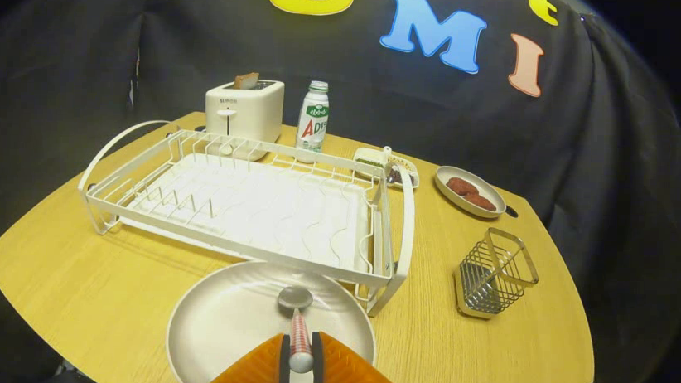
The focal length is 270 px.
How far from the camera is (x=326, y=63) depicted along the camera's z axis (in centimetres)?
82.5

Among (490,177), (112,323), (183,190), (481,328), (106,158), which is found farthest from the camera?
(490,177)

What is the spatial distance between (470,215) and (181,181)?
1.911 ft

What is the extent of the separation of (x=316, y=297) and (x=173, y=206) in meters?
0.27

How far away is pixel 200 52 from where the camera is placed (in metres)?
0.78

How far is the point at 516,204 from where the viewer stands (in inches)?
27.74

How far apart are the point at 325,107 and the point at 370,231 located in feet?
0.97

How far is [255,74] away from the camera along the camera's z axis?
22.69 inches

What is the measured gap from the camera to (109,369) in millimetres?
128

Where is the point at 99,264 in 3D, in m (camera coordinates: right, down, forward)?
(-0.308, 0.093, 0.235)

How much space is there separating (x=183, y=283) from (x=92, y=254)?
160 millimetres

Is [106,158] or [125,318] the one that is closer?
[125,318]

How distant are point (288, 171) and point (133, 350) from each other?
1.326 feet

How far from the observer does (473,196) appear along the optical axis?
0.60 meters

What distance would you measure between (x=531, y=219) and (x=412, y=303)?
58.7 centimetres

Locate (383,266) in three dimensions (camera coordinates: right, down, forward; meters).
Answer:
(0.048, 0.089, 0.274)

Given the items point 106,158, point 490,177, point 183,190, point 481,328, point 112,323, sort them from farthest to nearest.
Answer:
point 490,177 → point 106,158 → point 183,190 → point 481,328 → point 112,323

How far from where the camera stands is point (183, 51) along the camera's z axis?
763 millimetres

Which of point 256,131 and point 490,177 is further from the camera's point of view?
point 490,177

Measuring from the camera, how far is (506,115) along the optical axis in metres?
0.85

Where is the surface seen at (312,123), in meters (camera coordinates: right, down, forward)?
(-0.052, -0.156, 0.528)

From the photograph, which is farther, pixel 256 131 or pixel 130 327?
pixel 256 131

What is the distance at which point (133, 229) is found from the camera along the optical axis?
303 millimetres
